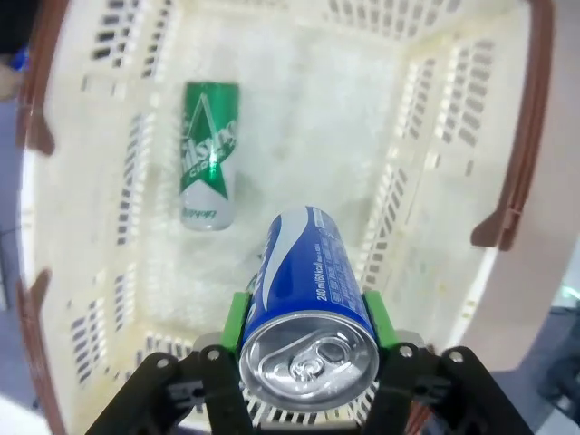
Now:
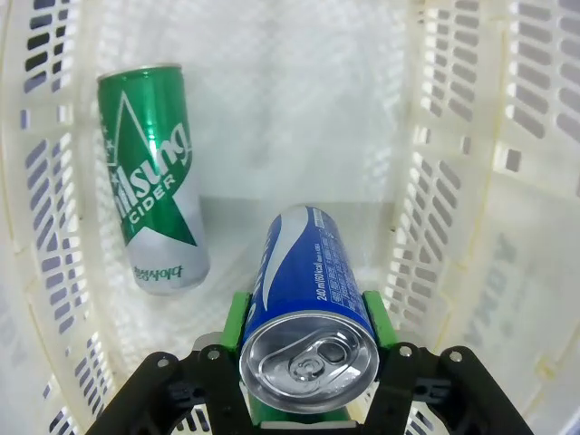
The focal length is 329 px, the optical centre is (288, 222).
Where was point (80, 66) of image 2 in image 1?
[169, 70]
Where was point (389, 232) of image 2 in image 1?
[364, 222]
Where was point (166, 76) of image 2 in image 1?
[229, 89]
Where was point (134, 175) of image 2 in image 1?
[199, 145]
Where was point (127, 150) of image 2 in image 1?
[197, 130]
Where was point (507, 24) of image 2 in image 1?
[446, 75]
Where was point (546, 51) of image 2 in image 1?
[459, 91]
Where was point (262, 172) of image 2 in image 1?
[280, 164]
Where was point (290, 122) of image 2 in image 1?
[304, 133]
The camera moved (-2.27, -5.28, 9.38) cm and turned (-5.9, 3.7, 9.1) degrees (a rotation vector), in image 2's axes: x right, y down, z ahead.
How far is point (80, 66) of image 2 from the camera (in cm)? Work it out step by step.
Same point in image 1: (169, 70)
Lens distortion: too large to triangulate
Depth by eye ≈ 16.8 cm
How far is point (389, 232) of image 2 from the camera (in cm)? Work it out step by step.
Same point in image 1: (364, 222)
Lens distortion: small
Without the rotation = (364, 222) rotated by (5.9, -3.7, -9.1) degrees = (339, 178)
Parallax in y = 178 - 232 = -54 px
Pixels from centre = 178 - 222 = -44 px
Depth = (focal length · move down - pixels from centre · move ahead) / parallax = (329 · (-5.28) - (-44) · 9.38) / (-54) = (-1737.12 - (-412.72)) / (-54) = -1324.4 / (-54) = 24.5 cm
